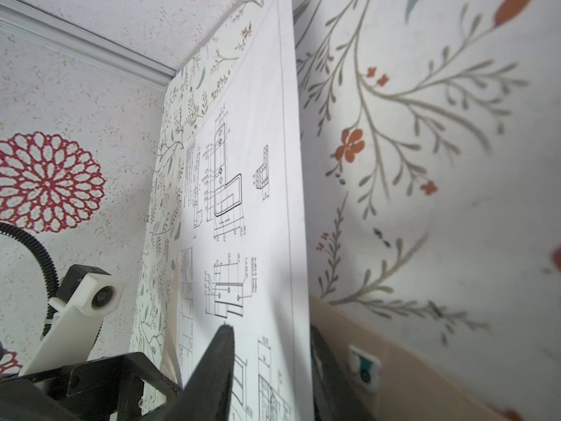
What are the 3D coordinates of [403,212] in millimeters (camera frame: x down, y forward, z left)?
(0, 78, -39)

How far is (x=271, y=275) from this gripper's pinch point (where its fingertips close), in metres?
0.025

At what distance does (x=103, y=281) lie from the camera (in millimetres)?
203

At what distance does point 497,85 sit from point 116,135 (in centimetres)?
56.0

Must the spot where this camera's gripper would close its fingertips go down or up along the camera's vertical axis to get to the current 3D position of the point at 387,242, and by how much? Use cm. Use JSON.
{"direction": "up", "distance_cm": 3.8}

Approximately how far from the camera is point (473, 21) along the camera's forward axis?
0.068 meters

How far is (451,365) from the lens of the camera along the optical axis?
65mm

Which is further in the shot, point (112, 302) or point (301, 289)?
point (112, 302)

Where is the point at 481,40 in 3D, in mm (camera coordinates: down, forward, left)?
(-44, 67, -55)

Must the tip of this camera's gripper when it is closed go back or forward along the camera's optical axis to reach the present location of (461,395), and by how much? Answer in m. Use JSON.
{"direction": "back", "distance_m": 0.033}

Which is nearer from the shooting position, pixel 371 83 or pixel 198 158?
pixel 371 83

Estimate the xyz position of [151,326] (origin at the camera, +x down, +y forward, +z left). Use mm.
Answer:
(158, 337, 189)

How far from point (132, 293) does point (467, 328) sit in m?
0.620

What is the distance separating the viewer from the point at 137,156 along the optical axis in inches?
18.93

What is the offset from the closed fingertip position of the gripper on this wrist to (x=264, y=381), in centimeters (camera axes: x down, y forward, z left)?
(2.5, 1.3, 0.1)

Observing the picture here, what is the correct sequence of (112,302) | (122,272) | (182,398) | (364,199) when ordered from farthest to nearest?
1. (122,272)
2. (112,302)
3. (364,199)
4. (182,398)

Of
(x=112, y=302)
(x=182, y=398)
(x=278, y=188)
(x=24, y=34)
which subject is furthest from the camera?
(x=24, y=34)

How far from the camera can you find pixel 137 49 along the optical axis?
16.09 inches

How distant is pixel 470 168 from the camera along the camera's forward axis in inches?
2.60

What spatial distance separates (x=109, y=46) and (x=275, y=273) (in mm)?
512

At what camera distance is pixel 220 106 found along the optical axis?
20.1 cm

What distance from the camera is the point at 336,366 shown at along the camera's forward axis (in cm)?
7.3

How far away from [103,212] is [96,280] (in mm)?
339

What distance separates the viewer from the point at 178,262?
10.14 inches

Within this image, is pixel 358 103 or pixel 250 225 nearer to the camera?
pixel 358 103

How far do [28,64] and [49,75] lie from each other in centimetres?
2.7

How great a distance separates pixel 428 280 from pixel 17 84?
0.597m
